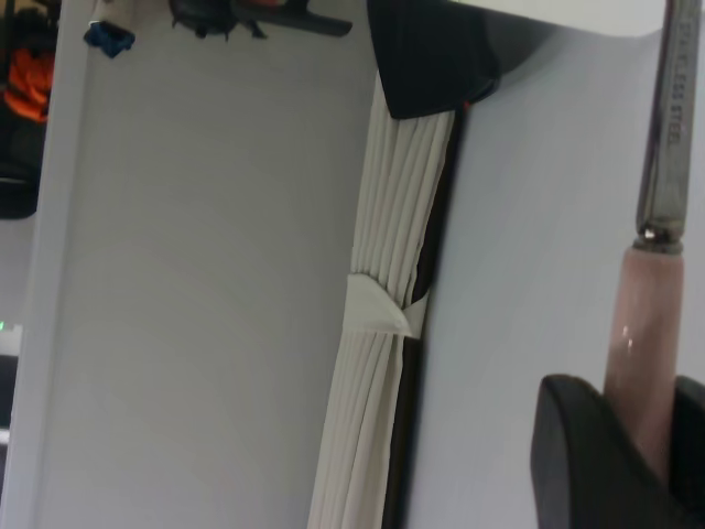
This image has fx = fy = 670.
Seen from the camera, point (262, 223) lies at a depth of 143.3 centimeters.
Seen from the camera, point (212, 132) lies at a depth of 140.9 centimeters.
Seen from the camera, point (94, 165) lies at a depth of 137.9 centimeters.
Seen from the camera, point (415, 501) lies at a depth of 114.1 centimeters.
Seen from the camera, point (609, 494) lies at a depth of 8.7 centimeters.
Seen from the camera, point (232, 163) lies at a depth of 141.8 centimeters.
